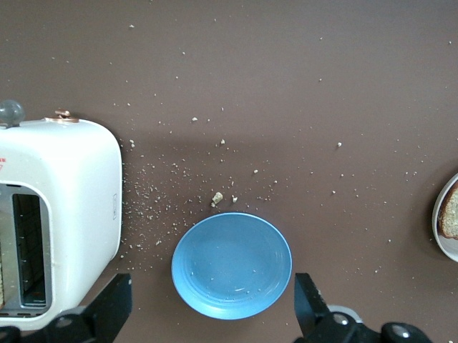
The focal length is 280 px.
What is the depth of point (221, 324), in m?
0.506
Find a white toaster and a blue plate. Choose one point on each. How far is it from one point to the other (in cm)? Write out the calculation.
White toaster: at (65, 207), depth ≈ 27.1 cm
Blue plate: at (230, 265), depth ≈ 47.2 cm
Gap across the image ≈ 20.4 cm
Depth gap = 47.2 − 27.1 = 20.1 cm
Total distance = √(gap across the image² + depth gap²) = √(20.4² + 20.1²) = 28.6 cm
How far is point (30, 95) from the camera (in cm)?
38.9
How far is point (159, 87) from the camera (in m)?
0.401
